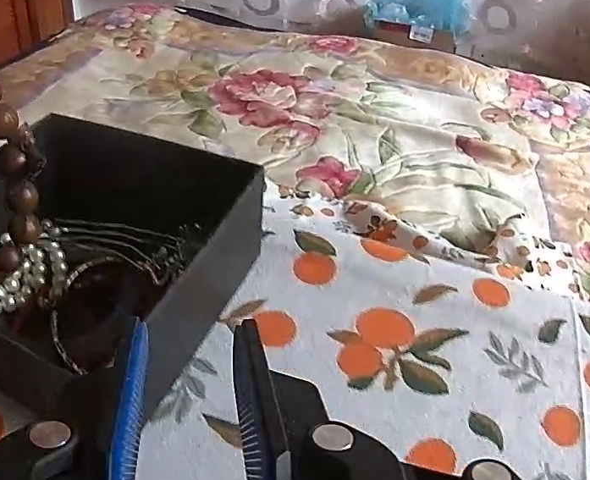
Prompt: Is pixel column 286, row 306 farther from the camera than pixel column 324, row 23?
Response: no

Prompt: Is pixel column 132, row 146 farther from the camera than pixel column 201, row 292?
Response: yes

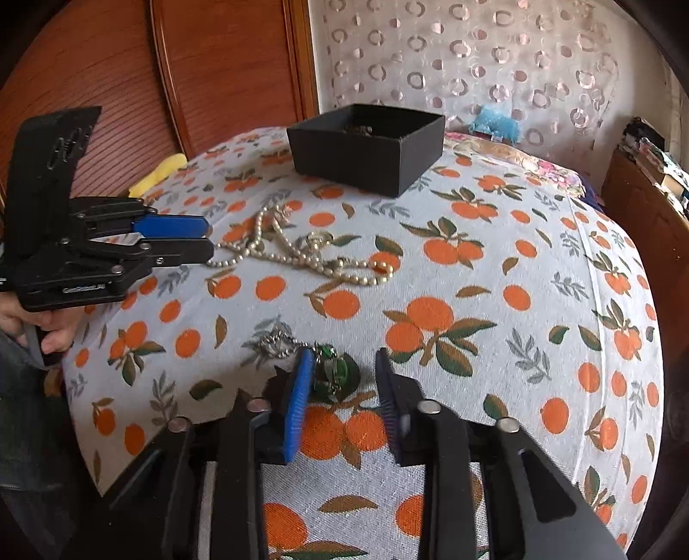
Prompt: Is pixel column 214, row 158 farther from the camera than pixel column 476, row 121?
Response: no

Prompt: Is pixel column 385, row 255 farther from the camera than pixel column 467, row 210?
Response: no

